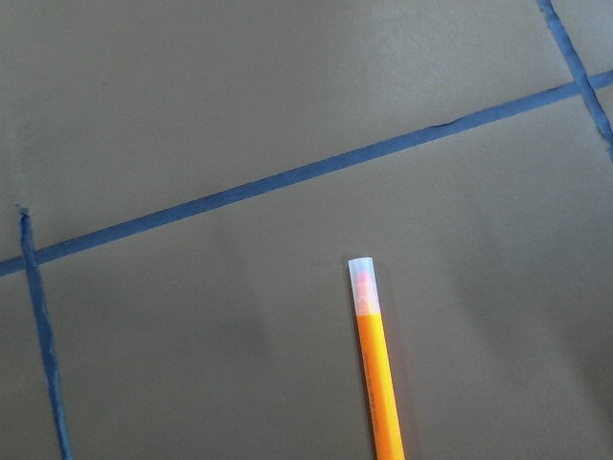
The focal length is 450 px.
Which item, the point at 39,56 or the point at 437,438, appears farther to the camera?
the point at 39,56

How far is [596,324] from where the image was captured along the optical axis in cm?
26.2

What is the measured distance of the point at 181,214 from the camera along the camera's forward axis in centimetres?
28.2

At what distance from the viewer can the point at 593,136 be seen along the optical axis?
27.6 cm

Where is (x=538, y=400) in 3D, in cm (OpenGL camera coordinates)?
(13.5, -9.7, -25.8)

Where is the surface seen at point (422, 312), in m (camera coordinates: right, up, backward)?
(0.069, -0.048, -0.267)

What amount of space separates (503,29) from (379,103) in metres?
0.095

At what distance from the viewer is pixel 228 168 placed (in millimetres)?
284

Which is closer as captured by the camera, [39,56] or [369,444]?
[369,444]

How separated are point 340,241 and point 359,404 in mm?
97

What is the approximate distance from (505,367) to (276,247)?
0.502 ft

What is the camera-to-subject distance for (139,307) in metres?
0.275

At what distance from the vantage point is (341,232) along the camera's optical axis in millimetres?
275

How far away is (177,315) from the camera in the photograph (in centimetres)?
27.4

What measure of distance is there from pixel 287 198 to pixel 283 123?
5.0 centimetres

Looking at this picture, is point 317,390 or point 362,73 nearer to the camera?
point 317,390

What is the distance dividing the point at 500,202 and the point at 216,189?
0.176 metres

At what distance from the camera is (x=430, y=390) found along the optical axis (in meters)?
0.261

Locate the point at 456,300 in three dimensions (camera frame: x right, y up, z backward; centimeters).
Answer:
(8.9, -4.1, -26.7)

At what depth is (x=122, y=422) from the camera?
267 millimetres

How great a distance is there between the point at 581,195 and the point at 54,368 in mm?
341
